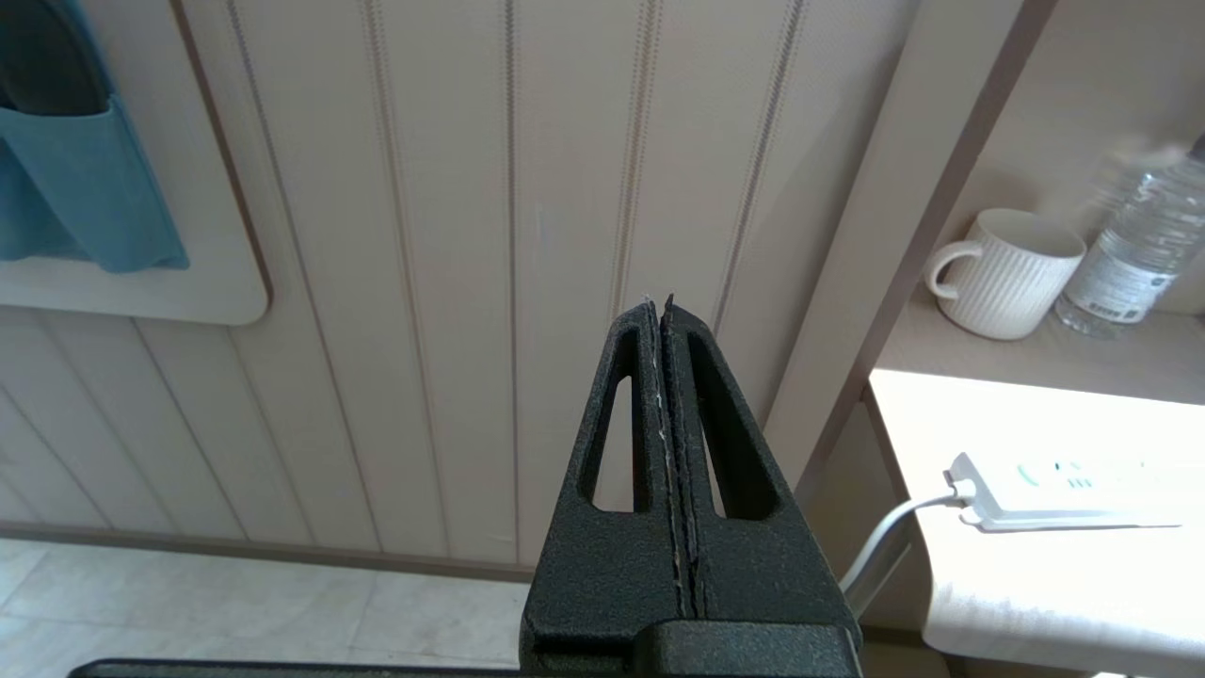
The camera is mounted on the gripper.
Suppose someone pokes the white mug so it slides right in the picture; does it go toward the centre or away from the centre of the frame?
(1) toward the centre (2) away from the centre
(2) away from the centre
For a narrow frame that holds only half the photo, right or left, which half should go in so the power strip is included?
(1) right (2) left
(1) right
